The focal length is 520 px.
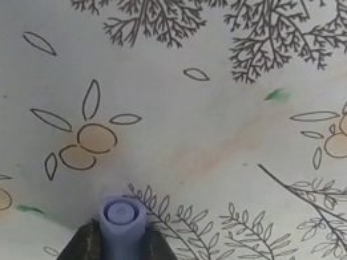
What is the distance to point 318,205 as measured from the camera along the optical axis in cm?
14.1

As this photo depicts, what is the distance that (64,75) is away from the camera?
0.110 m

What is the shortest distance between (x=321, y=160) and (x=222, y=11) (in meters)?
0.049

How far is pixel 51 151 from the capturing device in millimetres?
124

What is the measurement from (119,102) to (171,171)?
0.082 feet

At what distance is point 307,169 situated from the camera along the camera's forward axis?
13.2 cm

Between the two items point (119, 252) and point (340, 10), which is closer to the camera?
point (340, 10)

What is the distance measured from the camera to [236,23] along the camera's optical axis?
0.343 ft

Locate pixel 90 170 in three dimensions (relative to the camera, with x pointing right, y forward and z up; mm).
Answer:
(-21, 129, -10)

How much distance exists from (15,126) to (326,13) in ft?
0.230

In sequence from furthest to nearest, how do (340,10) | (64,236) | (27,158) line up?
(64,236) > (27,158) > (340,10)

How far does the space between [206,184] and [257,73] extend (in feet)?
0.114

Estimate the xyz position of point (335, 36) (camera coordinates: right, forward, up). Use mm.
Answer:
(32, 108, 18)

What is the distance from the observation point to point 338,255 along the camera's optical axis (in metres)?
0.157

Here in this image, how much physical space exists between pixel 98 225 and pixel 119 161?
2.2 cm

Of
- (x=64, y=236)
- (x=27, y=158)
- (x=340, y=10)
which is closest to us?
(x=340, y=10)

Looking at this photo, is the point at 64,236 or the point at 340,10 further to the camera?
the point at 64,236

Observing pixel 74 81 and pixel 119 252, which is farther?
pixel 119 252

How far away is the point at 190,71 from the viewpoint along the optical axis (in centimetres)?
11.1

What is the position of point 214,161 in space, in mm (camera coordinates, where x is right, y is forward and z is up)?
(10, 129, -8)

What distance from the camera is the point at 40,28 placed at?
0.103 meters

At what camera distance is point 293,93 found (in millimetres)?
117
